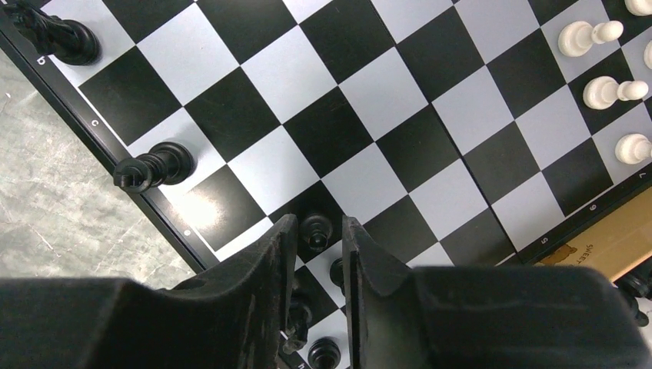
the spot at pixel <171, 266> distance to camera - 18 cm
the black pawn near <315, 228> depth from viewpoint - 16 cm
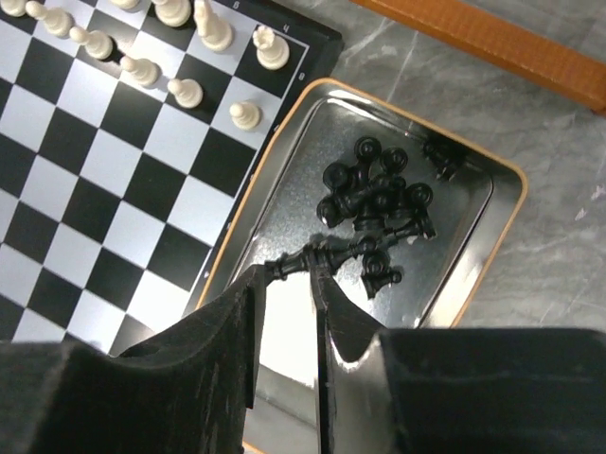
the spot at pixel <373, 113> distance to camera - 24 cm
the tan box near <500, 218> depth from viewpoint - 21 cm
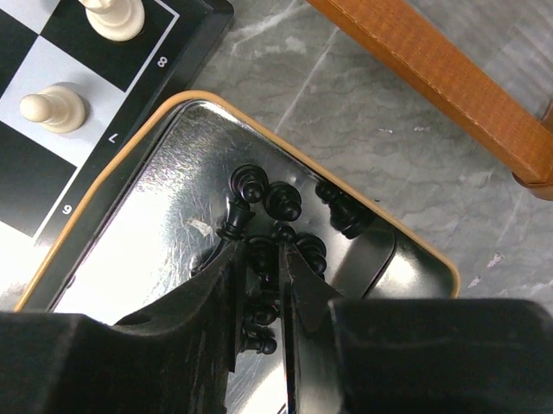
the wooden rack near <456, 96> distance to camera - 14 cm
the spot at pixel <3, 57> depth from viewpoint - 12 cm
